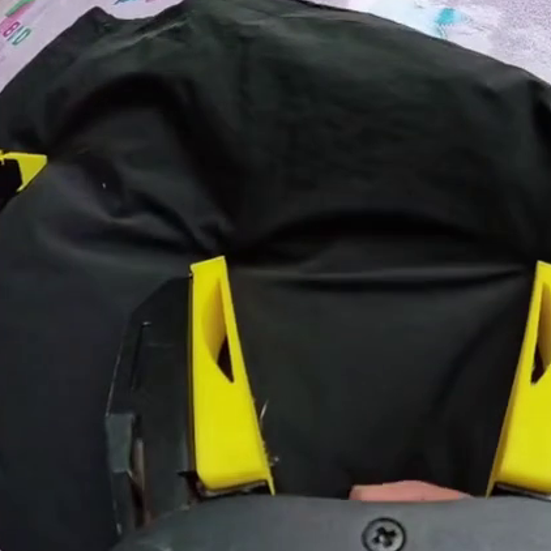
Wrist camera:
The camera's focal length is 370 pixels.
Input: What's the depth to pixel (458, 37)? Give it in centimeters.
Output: I'd say 31.4 cm.
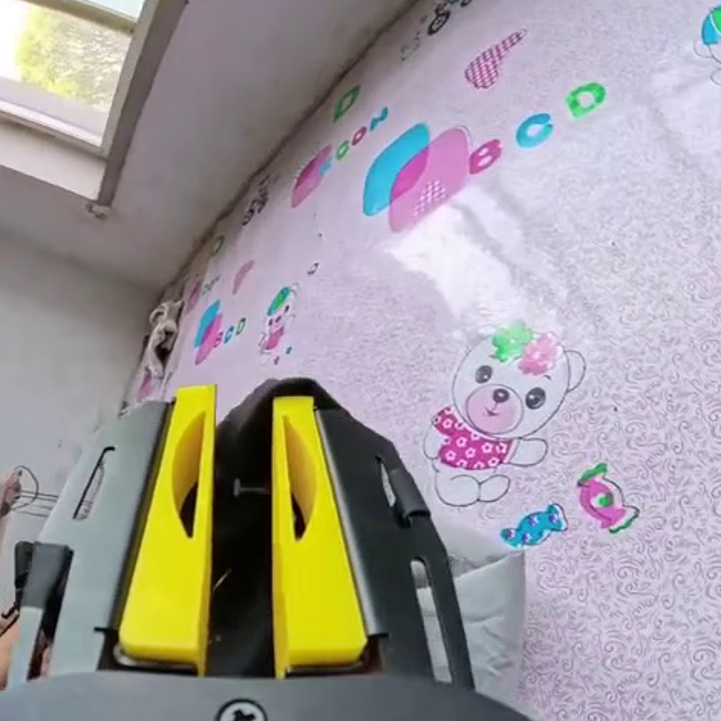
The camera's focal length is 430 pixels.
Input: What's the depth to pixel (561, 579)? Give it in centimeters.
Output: I'd say 30.6 cm.
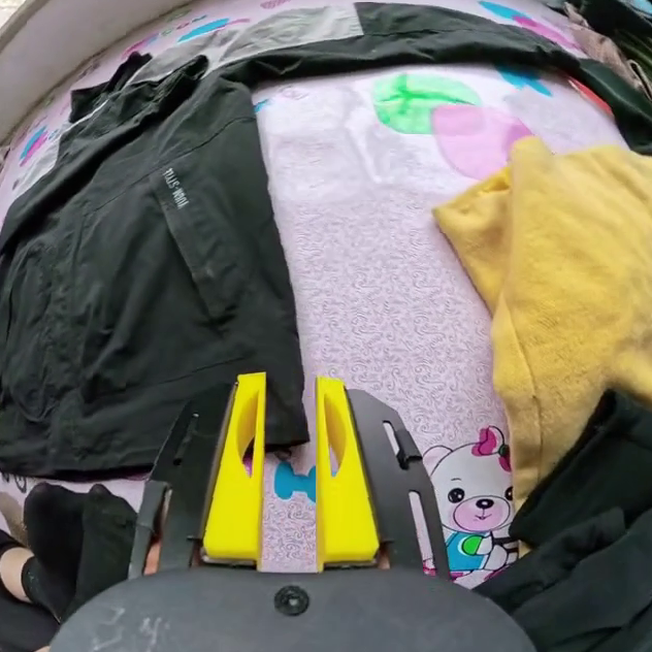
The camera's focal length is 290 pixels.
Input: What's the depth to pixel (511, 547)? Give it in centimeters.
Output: I'd say 22.4 cm.
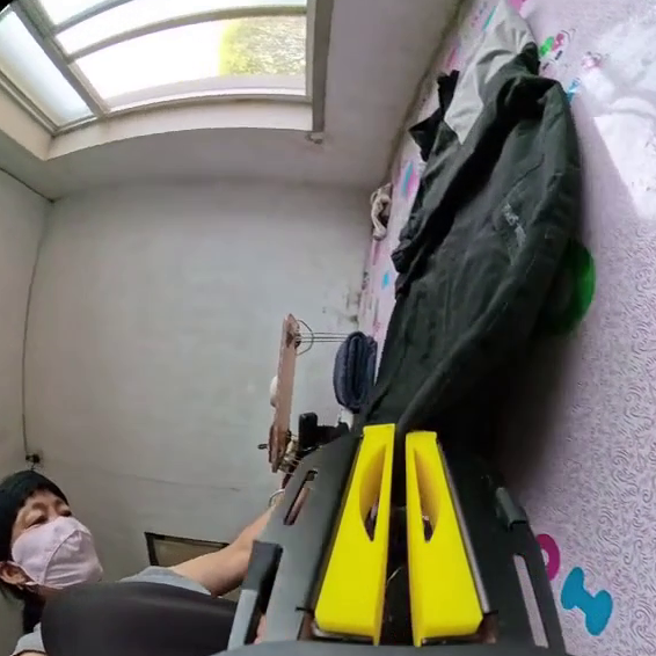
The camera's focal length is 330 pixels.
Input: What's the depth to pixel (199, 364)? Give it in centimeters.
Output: I'd say 256.4 cm.
